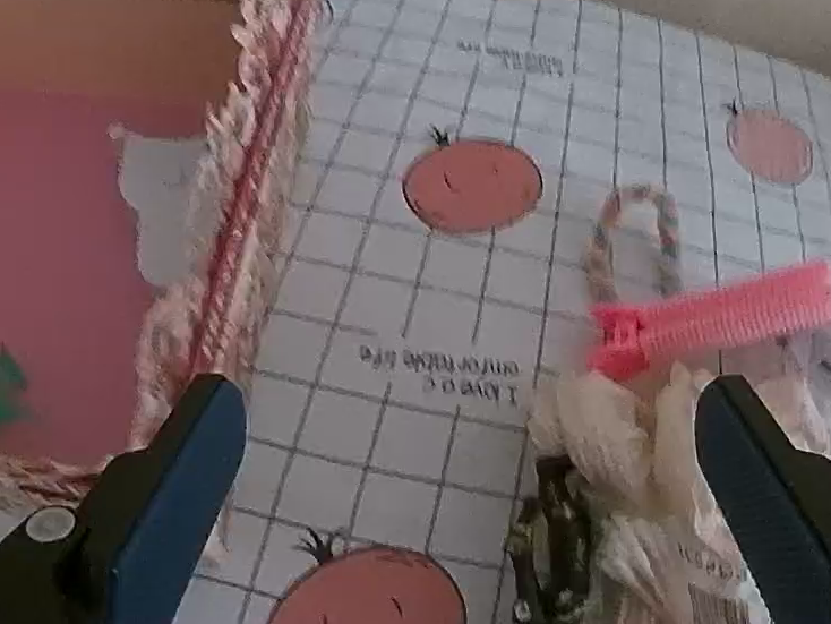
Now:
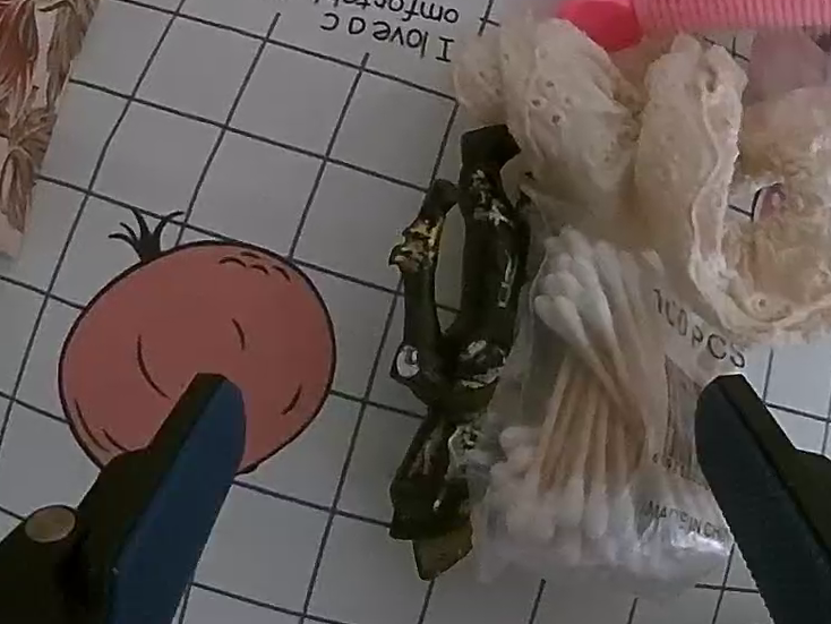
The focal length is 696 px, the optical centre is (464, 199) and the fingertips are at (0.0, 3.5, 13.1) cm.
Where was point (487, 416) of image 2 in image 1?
out of view
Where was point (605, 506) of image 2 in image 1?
out of view
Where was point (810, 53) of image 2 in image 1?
[771, 351]
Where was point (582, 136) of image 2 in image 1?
[617, 457]
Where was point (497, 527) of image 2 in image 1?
out of view
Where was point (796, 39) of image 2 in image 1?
[760, 344]
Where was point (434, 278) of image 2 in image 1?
[532, 557]
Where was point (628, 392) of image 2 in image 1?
[665, 607]
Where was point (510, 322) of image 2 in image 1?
[585, 578]
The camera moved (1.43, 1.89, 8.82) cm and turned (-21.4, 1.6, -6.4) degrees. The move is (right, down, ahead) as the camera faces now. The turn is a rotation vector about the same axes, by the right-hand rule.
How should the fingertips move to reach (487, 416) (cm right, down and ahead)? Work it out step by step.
In image 1: out of view, so can't triangulate
Depth by eye ≈ 14.2 cm
Right of the camera ≈ 0.5 cm
Down from the camera ≈ 4.6 cm
Offset = (right, down, depth) − fingertips = (0.5, 4.6, 14.2) − (0.0, 3.5, 13.1) = (0.5, 1.1, 1.1) cm
Between the fingers? maybe
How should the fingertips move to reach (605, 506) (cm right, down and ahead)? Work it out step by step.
In image 1: out of view, so can't triangulate
Depth by eye ≈ 12.2 cm
Right of the camera ≈ 2.7 cm
Down from the camera ≈ 5.9 cm
Offset = (right, down, depth) − fingertips = (2.7, 5.9, 12.2) − (0.0, 3.5, 13.1) = (2.7, 2.4, -0.9) cm
Between the fingers? no
